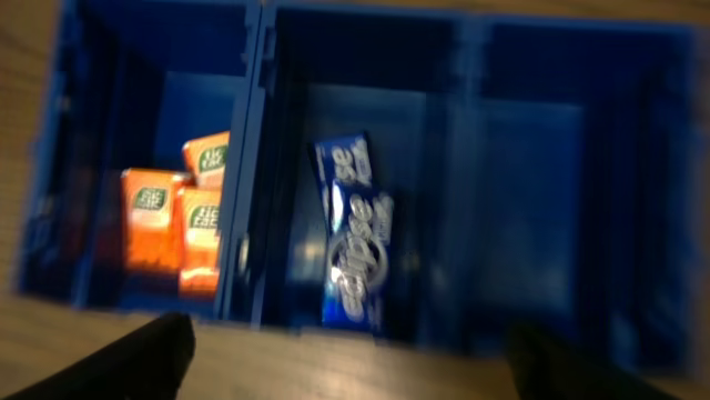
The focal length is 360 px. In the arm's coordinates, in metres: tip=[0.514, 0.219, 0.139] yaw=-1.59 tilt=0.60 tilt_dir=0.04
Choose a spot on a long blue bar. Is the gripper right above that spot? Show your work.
Long blue bar: pixel (357, 235)
Spot straight below the gripper: (362, 280)
Gap right in the image ≈ -0.003 m
Gap up in the image ≈ 0.023 m
Image right, in the arm's axes = (cos(yaw), sin(yaw)) = (cos(-1.59), sin(-1.59)) = (-0.019, -1.000)
Image up, in the arm's axes = (-sin(yaw), cos(yaw)) = (1.000, -0.019)
Move = gap right × image right + gap up × image up = -0.003 × (-0.019, -1.000) + 0.023 × (1.000, -0.019) = (0.023, 0.003) m
Target = tip + move = (0.514, 0.219) + (0.023, 0.003) = (0.537, 0.222) m
Length of the move = √(0.023² + 0.003²) = 0.023 m
Lined up (within 0.02 m)? 0.023 ≥ 0.02, so no
